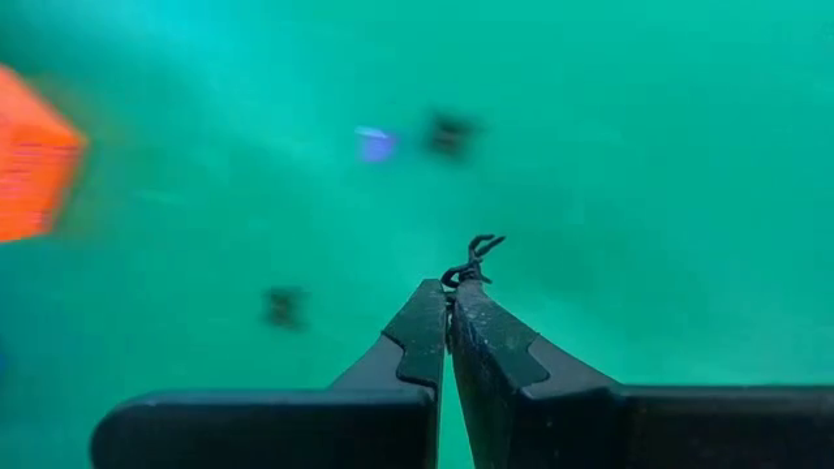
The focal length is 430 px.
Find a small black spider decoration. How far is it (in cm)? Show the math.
Position in the image: (282, 297)
Opposite edges: (284, 287), (284, 327)
Size in pixels = 327 - 287 = 40 px
Physical size: about 2.5 cm
Distance from the camera = focal length * physical size / size in pixels = 430 * 2.5 / 40 = 26.9 cm
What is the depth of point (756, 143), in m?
0.179
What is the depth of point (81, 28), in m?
0.328
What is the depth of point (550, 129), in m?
0.208
